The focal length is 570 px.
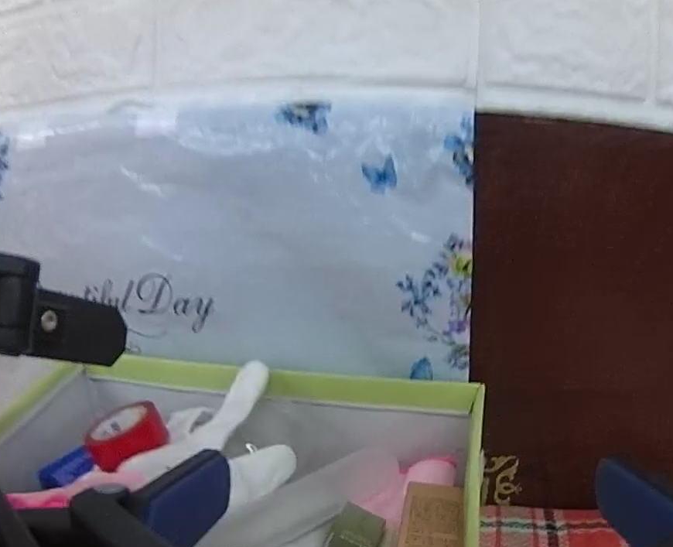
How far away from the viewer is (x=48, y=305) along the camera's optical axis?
0.14m

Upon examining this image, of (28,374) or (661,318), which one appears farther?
(28,374)

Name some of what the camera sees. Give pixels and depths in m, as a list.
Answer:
- plaid cloth (557, 541): 0.300 m
- red tape roll (128, 433): 0.283 m
- brown board (634, 309): 0.296 m
- translucent tube (325, 495): 0.293 m
- green-rimmed box (286, 383): 0.343 m
- olive carton (352, 545): 0.253 m

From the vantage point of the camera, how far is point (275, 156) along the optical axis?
32.2 centimetres

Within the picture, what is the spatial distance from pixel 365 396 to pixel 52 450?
0.21 metres

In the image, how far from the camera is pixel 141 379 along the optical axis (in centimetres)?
37.3

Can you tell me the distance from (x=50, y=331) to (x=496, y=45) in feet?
0.88

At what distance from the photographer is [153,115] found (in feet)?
1.10

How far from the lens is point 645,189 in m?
0.28

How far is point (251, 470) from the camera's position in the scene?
0.28 meters

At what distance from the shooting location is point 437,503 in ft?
0.86

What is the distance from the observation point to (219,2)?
0.33 metres

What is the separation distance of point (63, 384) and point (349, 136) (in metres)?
0.25

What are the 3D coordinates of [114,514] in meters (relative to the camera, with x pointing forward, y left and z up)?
(0.080, 0.036, -0.037)

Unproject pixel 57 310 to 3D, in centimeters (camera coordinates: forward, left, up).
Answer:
(14.5, 7.7, -0.9)

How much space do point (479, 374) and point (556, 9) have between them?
219mm

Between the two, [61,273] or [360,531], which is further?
[61,273]

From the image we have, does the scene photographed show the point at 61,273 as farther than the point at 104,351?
Yes
